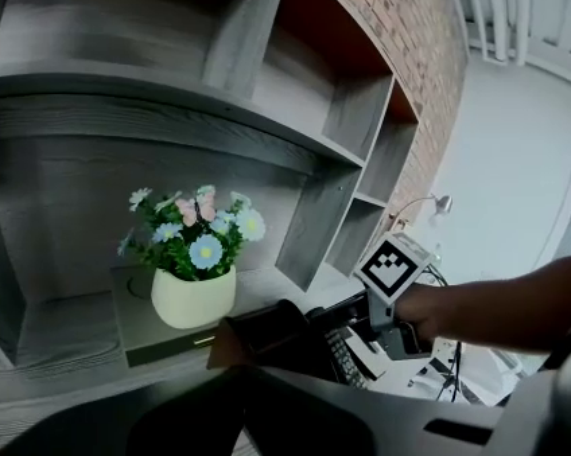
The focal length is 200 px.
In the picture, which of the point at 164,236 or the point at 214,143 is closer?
the point at 164,236

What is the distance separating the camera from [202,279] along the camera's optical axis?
0.773 ft

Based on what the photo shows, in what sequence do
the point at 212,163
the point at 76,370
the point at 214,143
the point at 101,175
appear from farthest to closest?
the point at 212,163 > the point at 214,143 > the point at 101,175 > the point at 76,370

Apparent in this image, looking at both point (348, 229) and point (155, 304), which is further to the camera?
point (348, 229)

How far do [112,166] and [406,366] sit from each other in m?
0.69

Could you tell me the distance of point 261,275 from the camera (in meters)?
0.54

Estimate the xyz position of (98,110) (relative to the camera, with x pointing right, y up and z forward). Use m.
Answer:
(-0.221, 0.165, 0.182)

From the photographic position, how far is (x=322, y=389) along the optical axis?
5.9cm

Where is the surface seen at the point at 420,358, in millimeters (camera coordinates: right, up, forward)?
(181, -153, 210)

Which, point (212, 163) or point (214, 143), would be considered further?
point (212, 163)

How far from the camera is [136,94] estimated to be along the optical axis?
0.18m

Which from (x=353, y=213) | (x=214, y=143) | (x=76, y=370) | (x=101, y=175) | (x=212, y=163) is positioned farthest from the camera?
(x=353, y=213)

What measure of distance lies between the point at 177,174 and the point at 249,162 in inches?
5.74

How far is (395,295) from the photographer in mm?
227

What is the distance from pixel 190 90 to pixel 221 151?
172 millimetres

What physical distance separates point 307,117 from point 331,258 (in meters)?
0.49

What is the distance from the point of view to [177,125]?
264 millimetres

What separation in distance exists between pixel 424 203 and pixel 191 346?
2.08 metres

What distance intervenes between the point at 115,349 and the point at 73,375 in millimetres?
72

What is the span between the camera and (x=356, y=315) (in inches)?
10.46

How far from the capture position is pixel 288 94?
0.40 m

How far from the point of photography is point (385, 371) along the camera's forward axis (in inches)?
13.84

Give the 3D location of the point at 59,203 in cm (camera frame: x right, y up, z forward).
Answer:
(-31.3, 5.5, 18.7)
